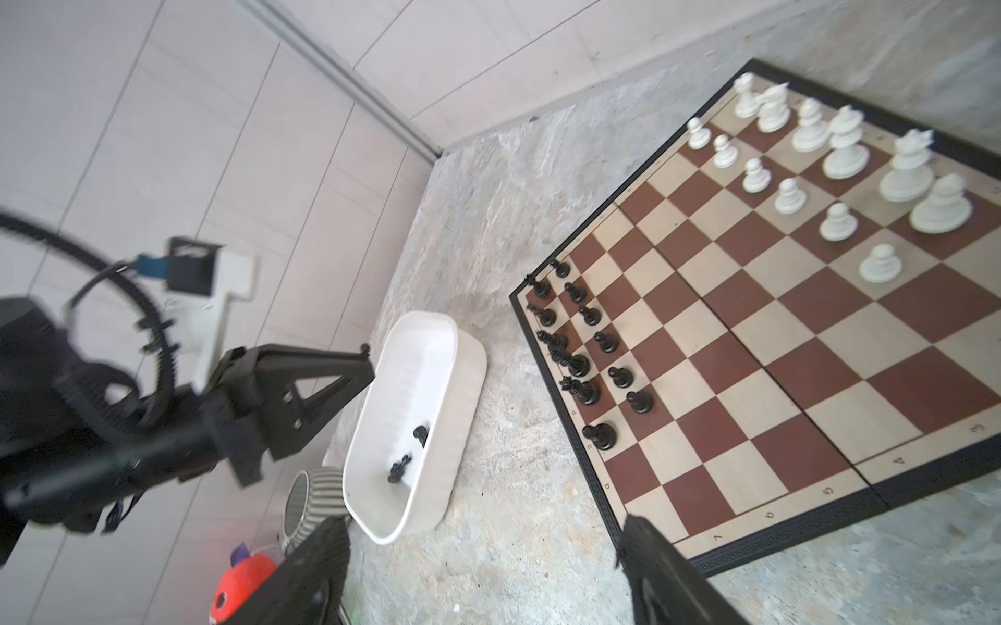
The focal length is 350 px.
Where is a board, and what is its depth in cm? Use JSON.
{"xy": [821, 383], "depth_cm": 20.6}
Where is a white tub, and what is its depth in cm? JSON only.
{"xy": [425, 387], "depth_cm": 50.3}
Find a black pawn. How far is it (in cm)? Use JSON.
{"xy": [641, 402], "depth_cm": 26.8}
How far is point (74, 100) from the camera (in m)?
0.469
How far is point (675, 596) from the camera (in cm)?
6.7
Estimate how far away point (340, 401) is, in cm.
27.1
